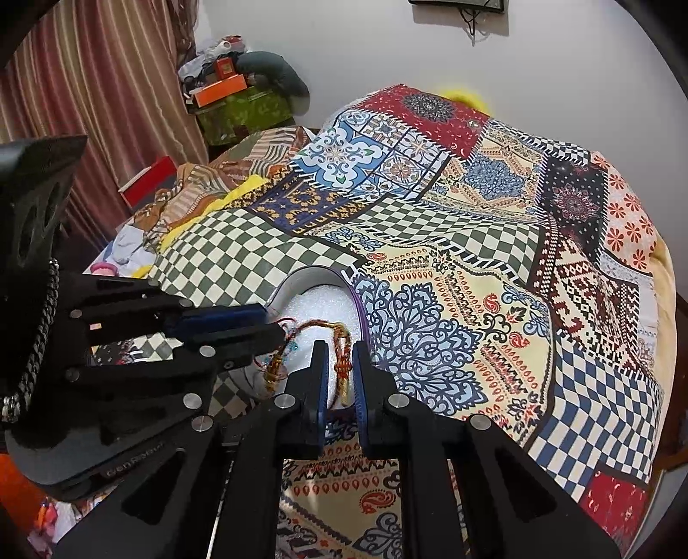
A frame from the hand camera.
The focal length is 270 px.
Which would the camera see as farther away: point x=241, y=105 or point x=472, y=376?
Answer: point x=241, y=105
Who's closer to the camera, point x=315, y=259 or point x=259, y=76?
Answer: point x=315, y=259
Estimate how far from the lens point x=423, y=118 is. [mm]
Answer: 426 mm
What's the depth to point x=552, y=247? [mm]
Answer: 221 mm
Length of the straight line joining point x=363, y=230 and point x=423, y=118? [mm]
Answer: 344 mm
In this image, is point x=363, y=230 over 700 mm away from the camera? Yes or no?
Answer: no
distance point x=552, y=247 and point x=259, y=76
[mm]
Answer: 1555 mm
